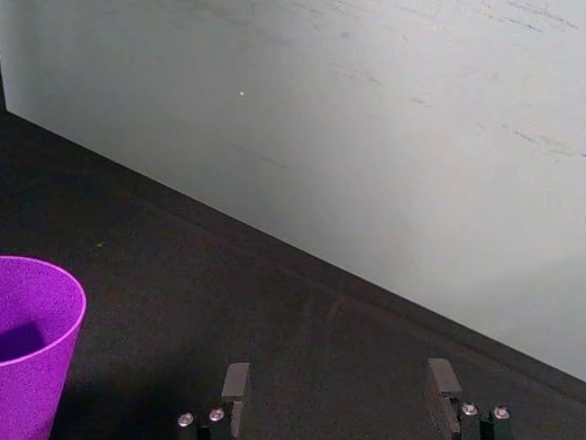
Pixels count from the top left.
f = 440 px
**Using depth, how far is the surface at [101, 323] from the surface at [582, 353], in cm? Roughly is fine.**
Straight line: 72 cm.

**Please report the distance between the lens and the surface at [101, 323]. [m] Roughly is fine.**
0.31 m, roughly.

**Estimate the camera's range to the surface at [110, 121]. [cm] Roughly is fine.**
83 cm from the camera.

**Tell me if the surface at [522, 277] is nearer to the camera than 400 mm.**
no

